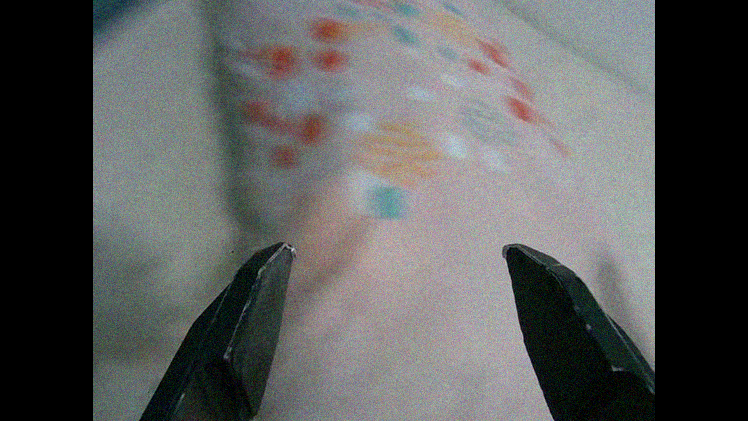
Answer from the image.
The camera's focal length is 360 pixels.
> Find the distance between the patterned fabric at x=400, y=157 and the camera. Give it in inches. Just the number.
9.7
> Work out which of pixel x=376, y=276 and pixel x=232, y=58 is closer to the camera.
pixel x=376, y=276
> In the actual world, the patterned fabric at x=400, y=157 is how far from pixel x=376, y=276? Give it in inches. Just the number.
3.3
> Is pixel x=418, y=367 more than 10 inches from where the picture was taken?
No
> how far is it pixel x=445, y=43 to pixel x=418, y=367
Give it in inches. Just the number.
11.0
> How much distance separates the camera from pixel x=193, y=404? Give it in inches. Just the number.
2.4
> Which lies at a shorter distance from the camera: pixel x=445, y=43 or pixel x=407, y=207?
pixel x=407, y=207
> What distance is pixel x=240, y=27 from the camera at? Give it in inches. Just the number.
13.4
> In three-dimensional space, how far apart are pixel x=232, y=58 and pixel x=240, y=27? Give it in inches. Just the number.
1.2
